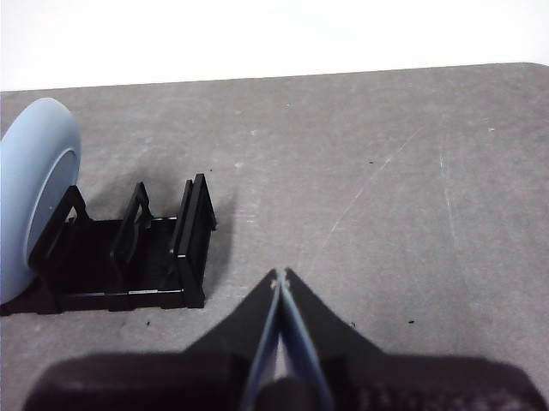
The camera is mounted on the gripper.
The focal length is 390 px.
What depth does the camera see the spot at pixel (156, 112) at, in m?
0.673 m
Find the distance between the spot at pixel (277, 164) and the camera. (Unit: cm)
54.6 cm
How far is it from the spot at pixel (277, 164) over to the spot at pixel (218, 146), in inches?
4.1 in
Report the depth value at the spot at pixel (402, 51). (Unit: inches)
28.7 in
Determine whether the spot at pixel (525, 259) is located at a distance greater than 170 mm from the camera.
Yes
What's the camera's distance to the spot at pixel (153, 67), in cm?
74.6 cm
